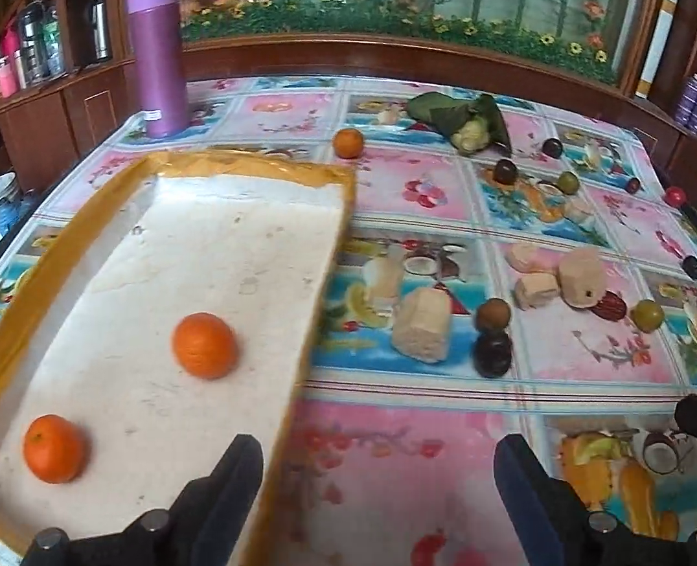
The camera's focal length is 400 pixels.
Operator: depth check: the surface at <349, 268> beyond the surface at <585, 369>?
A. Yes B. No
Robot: A
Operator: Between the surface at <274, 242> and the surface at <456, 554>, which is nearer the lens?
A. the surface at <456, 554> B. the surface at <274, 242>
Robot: A
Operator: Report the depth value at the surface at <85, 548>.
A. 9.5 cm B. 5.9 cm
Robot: B
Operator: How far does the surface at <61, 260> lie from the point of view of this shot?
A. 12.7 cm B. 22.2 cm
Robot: B
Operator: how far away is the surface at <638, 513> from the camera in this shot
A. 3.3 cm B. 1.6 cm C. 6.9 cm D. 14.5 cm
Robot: D
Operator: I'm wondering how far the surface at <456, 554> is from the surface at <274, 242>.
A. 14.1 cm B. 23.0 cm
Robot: B
